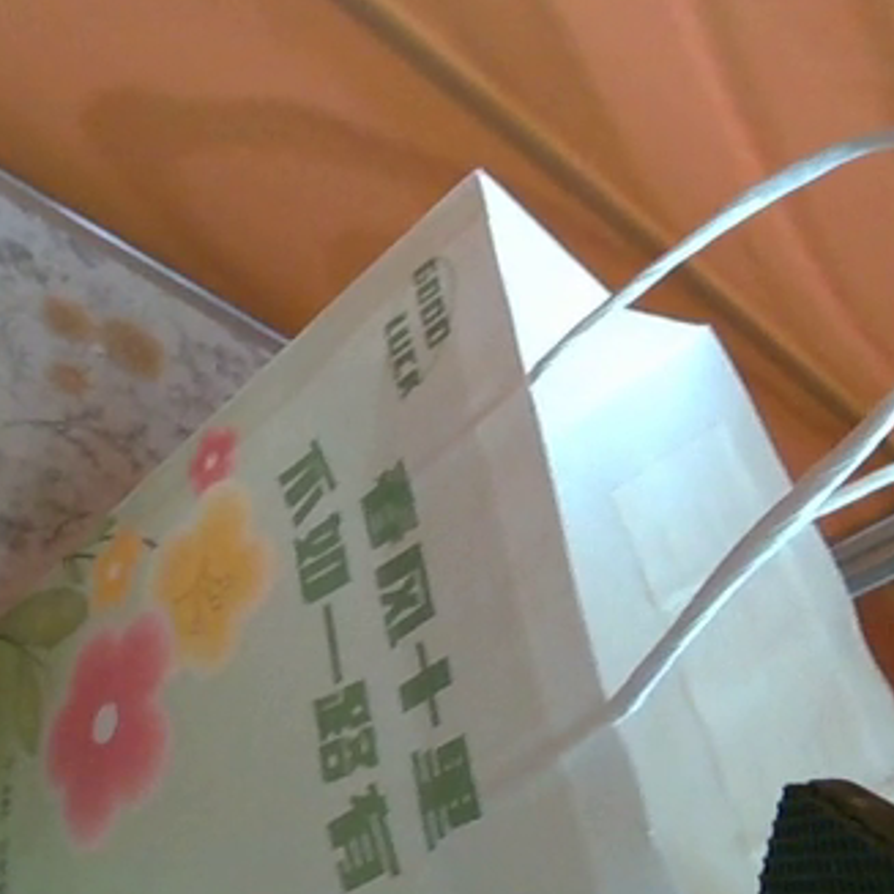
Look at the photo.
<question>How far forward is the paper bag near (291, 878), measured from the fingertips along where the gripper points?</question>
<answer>3.7 inches more.</answer>
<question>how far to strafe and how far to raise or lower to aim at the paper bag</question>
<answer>Roughly 0.2 inches to the left and 4.3 inches down.</answer>
